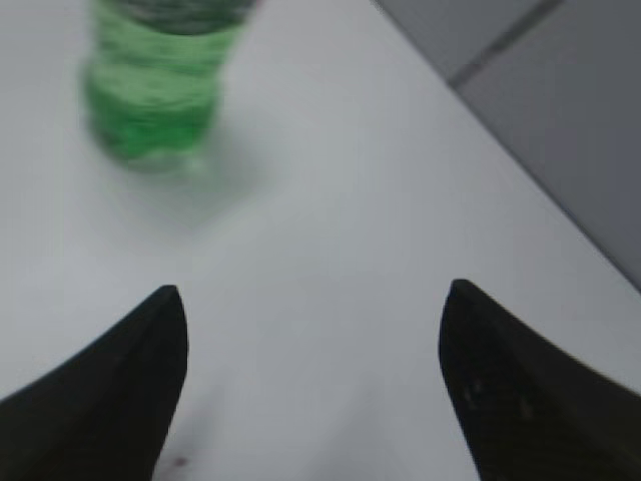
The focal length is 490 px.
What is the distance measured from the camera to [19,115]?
222mm

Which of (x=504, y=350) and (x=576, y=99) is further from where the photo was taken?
(x=576, y=99)

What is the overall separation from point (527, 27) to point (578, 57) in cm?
3.1

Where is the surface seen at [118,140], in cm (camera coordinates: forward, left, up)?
(22.6, 9.3, 3.7)

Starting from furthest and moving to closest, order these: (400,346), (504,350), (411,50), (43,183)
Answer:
(411,50) → (400,346) → (43,183) → (504,350)

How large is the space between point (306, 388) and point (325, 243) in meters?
0.071

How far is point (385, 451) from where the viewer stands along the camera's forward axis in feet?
0.742

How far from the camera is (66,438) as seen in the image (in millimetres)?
64

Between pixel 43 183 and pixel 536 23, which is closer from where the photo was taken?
pixel 43 183

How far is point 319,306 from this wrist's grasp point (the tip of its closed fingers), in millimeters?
119

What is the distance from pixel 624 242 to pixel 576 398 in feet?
0.932

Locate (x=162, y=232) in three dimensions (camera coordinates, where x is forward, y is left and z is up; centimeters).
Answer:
(22.6, 7.3, -0.5)

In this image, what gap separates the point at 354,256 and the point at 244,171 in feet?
0.232

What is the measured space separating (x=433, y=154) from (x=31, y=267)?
0.215 metres

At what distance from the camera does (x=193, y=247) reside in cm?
22.8

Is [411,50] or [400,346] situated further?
[411,50]

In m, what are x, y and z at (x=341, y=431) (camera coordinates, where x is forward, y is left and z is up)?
(0.222, -0.008, -0.094)

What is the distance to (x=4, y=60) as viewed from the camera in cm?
22.7

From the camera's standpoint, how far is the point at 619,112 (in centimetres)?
26.1

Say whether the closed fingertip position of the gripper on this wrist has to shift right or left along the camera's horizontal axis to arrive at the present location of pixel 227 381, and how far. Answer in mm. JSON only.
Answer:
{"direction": "left", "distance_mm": 40}

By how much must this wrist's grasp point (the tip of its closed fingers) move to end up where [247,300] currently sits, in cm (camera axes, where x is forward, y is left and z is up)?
(10.7, 3.4, -1.1)

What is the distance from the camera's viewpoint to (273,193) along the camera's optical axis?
0.251 metres

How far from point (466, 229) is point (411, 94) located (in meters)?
0.090

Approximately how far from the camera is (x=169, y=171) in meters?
0.237

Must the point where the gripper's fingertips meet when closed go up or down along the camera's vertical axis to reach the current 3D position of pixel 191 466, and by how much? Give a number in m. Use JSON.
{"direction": "down", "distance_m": 0.072}

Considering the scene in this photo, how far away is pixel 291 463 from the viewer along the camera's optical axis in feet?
0.692

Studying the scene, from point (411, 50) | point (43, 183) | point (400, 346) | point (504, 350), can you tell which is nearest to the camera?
point (504, 350)
